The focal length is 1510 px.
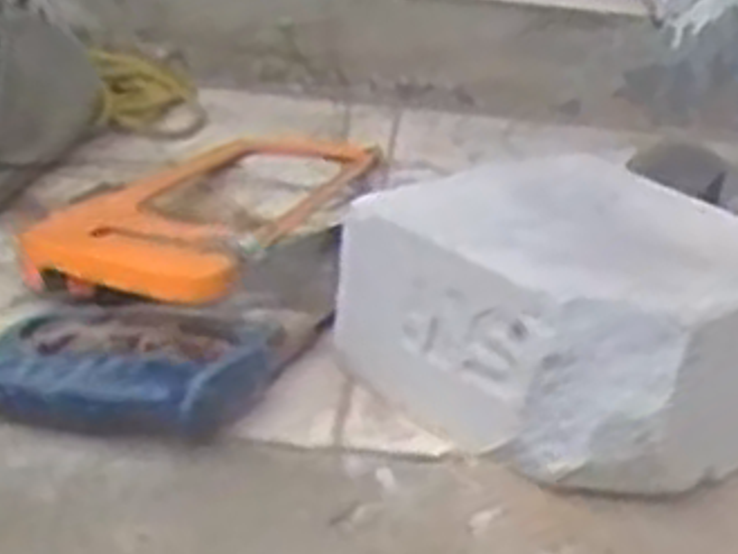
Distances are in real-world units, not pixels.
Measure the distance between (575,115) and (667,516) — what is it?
63.1cm

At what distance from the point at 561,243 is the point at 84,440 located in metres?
0.248

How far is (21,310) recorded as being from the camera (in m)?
0.837

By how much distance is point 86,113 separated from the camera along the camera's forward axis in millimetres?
1095

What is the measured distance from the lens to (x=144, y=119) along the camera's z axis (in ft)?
3.731

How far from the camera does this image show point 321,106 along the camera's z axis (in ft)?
4.088

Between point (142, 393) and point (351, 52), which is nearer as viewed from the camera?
point (142, 393)

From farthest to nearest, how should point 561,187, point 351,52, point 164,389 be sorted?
point 351,52 → point 561,187 → point 164,389

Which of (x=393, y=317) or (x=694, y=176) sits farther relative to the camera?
(x=694, y=176)

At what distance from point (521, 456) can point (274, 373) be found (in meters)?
0.142

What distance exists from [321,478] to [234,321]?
11.0cm

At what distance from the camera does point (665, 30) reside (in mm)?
1262

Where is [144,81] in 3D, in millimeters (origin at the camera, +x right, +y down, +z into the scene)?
(-177, -154, 1204)

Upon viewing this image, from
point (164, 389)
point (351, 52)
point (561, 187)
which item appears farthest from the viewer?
point (351, 52)

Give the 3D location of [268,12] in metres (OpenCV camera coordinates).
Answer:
(-0.084, -0.220, 1.260)

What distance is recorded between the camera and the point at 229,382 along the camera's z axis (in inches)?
28.10

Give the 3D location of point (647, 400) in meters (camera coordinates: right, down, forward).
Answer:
(0.124, 0.055, 0.671)

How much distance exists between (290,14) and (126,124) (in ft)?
0.680

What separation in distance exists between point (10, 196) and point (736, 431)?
48.3cm

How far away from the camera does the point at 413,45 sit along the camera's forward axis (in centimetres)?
126.4

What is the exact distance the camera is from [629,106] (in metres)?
1.277

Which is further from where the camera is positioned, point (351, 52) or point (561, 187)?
point (351, 52)

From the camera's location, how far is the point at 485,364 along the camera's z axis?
0.705m
